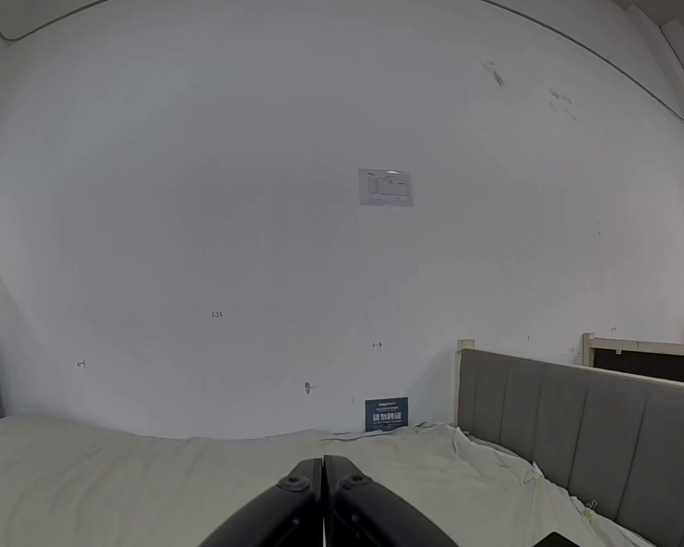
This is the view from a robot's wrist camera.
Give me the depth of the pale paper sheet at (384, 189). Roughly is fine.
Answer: The pale paper sheet at (384, 189) sits about 130cm away.
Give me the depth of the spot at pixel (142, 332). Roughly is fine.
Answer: The spot at pixel (142, 332) sits about 108cm away.
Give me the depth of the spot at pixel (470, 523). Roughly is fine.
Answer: The spot at pixel (470, 523) sits about 47cm away.
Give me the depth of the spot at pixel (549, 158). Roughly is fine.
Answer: The spot at pixel (549, 158) sits about 147cm away.
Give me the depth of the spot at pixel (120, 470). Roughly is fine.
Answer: The spot at pixel (120, 470) sits about 64cm away.
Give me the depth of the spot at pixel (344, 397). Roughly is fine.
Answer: The spot at pixel (344, 397) sits about 115cm away.
